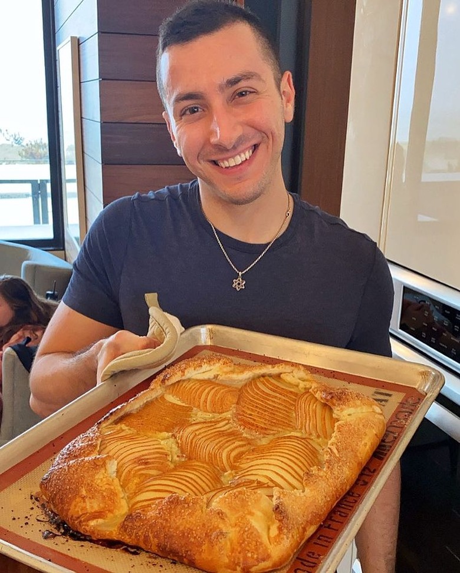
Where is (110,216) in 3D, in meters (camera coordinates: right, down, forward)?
(-0.32, -0.19, 1.50)

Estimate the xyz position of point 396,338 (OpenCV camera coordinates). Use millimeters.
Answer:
(463, 146, 1530)

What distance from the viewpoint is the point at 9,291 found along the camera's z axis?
3.18 m

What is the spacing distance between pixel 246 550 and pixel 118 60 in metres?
2.58

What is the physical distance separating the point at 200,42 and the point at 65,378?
0.82 metres

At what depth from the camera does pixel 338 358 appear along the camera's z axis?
113 centimetres

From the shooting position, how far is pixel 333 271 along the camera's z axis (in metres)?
1.40

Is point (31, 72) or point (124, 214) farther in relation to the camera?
point (31, 72)

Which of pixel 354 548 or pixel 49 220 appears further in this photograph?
pixel 49 220

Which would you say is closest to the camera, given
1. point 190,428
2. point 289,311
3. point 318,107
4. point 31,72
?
point 190,428

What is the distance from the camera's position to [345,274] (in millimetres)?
1403

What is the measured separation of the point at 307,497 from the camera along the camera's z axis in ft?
2.29

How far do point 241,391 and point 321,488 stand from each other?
32 cm

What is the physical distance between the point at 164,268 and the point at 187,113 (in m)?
0.39

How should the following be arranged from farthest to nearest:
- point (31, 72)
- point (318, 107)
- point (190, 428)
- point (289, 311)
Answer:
point (31, 72) → point (318, 107) → point (289, 311) → point (190, 428)

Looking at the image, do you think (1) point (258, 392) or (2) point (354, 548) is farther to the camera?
(2) point (354, 548)

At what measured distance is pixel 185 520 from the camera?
0.65 m

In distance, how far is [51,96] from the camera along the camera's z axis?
17.4ft

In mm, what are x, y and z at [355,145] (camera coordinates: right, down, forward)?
(376, -423, 1653)

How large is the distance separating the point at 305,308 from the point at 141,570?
0.85 meters

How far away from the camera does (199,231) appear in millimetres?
1450

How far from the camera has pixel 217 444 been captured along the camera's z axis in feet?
2.76

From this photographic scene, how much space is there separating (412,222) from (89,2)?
230 cm
